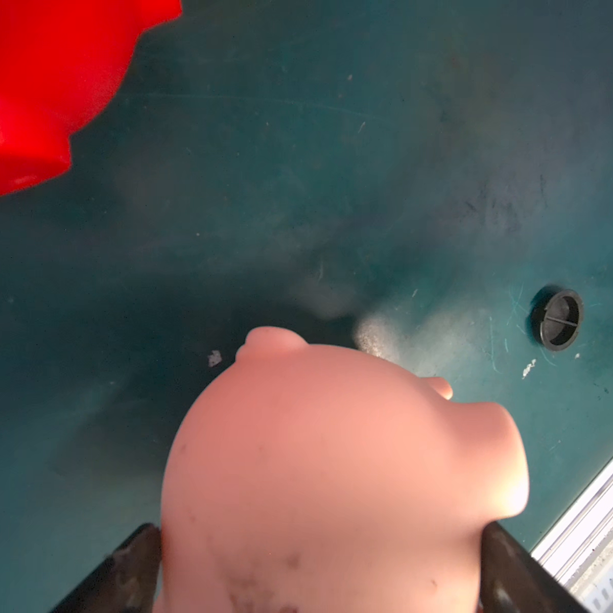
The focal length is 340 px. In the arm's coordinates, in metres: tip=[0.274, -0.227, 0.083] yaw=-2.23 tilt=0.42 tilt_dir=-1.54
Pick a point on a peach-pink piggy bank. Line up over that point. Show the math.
Peach-pink piggy bank: at (339, 481)
Going straight down, the gripper lands at: (316, 510)
Offset right in the picture ≈ 0.001 m
Offset up in the picture ≈ 0.017 m
Picture right, in the arm's axes = (cos(yaw), sin(yaw)) = (cos(-2.23), sin(-2.23)) = (-0.612, -0.790)
Picture up, in the arm's axes = (-sin(yaw), cos(yaw)) = (0.790, -0.612)
Move = offset right × picture right + offset up × picture up = 0.001 × (-0.612, -0.790) + 0.017 × (0.790, -0.612) = (0.013, -0.011) m
Goal = tip + move = (0.274, -0.227) + (0.013, -0.011) = (0.287, -0.238) m
Distance to move = √(0.013² + (-0.011)²) = 0.017 m
Lined up to begin with (within 0.02 m)? 0.017 < 0.02, so yes
